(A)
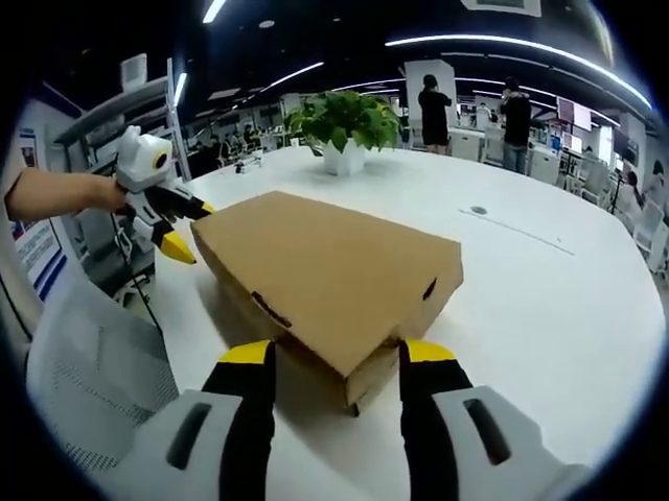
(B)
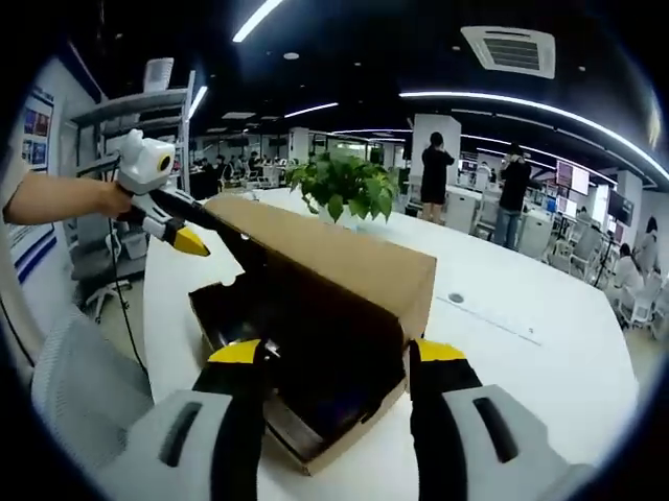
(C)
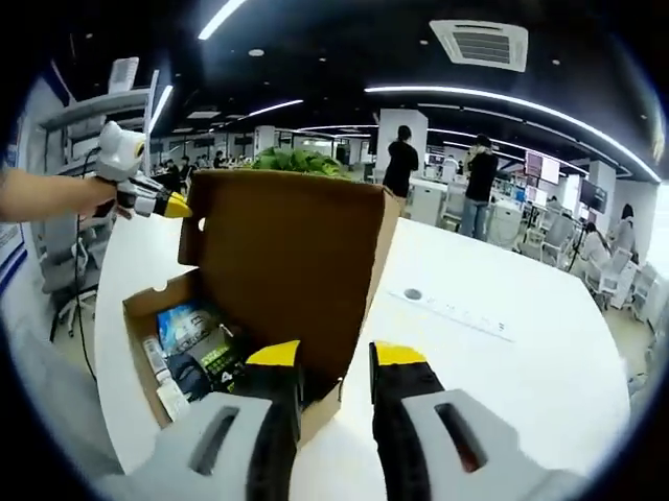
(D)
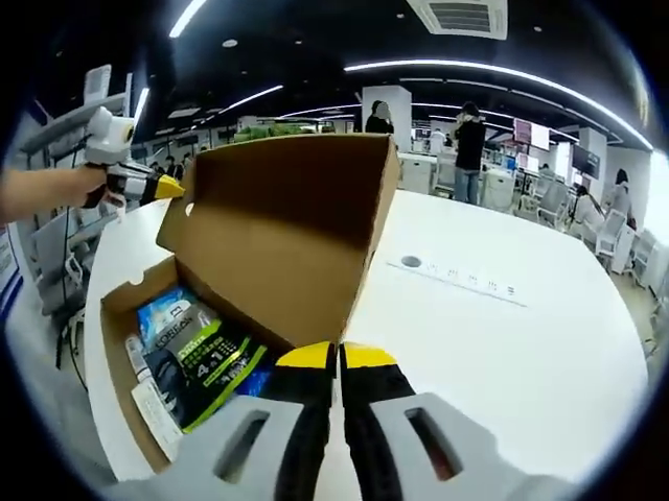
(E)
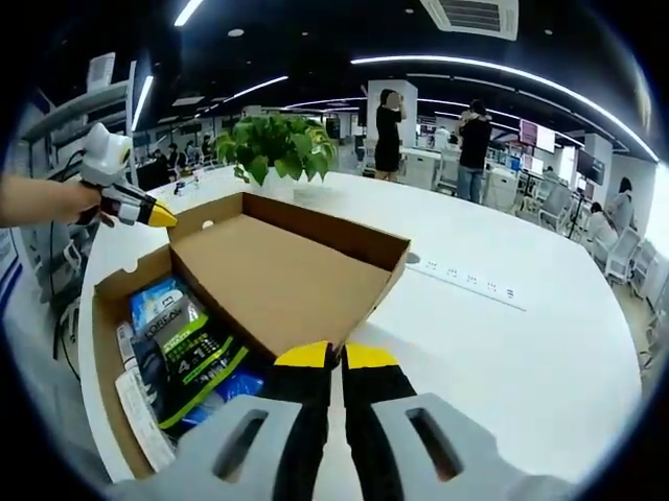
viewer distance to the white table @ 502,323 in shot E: 0.247 metres
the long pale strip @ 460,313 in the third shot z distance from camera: 0.382 metres
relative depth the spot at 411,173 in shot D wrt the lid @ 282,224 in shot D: 2.597 metres
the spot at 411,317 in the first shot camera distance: 0.112 metres
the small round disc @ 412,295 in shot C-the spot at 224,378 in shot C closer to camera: the spot at 224,378 in shot C
